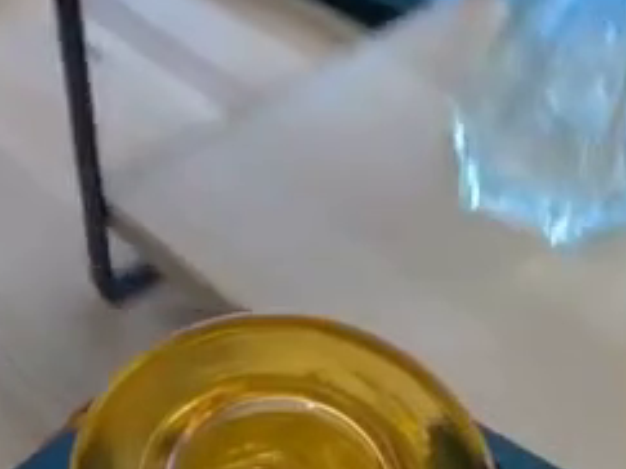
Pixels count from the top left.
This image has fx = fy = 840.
For this image, determine the depth of the point at 215,94. Answer: I'd say 14.8 inches.
Work out whether the point at 104,117 or the point at 423,181 is the more distant one. Answer: The point at 104,117 is farther.
What is the true 3D distance from the point at 310,261 to the point at 537,434? Answer: About 3.0 inches, straight-line.
How far back from the lens is the point at 310,261? Answer: Roughly 9.6 inches.
What's the distance from my viewpoint to the point at 240,91? Answer: Its depth is about 14.9 inches.
